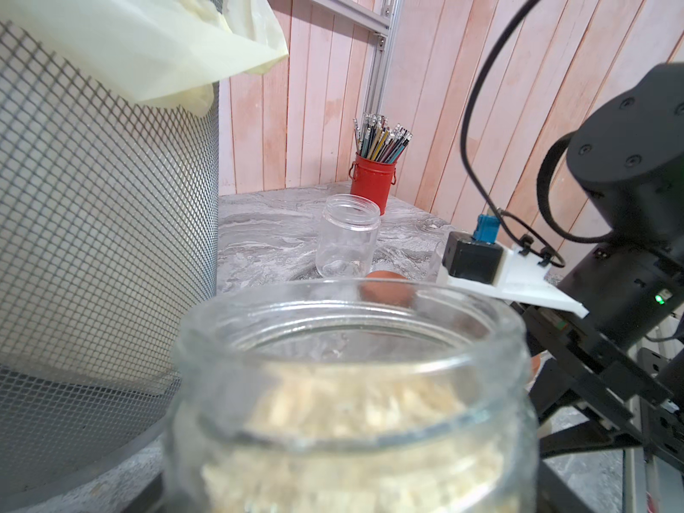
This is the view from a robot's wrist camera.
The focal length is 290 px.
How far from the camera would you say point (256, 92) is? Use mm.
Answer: Estimated at 610 millimetres.
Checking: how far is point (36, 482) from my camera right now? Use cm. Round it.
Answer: Its depth is about 17 centimetres.
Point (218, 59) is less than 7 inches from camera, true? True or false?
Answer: true
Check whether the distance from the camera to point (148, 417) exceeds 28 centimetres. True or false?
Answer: false
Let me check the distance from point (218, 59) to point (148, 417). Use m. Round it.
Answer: I get 0.21 metres.
